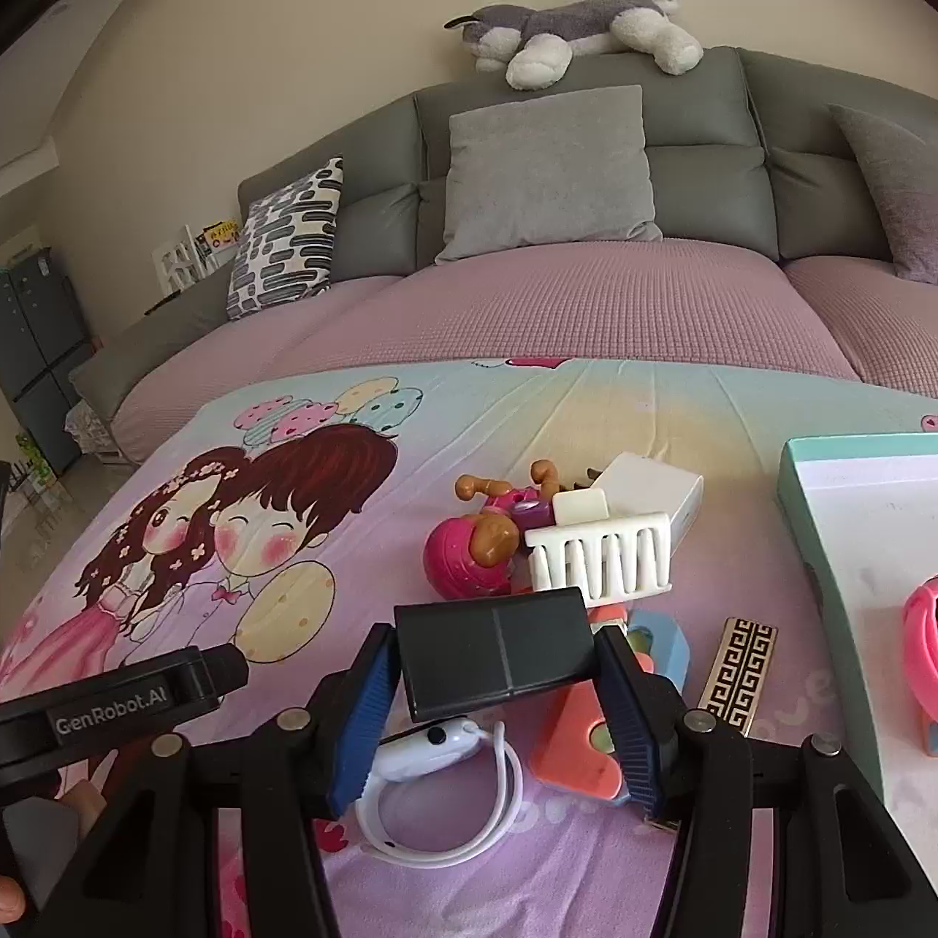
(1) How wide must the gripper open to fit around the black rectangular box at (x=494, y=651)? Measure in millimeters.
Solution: 26
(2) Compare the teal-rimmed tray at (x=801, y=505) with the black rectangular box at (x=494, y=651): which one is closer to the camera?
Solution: black rectangular box
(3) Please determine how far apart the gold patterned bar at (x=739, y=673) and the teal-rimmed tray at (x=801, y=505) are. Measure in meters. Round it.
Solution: 0.08
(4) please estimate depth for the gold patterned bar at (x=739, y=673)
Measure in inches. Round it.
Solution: 5
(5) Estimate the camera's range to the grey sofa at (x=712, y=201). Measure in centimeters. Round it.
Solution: 60
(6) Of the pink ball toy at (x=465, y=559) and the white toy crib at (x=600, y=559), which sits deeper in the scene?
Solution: pink ball toy
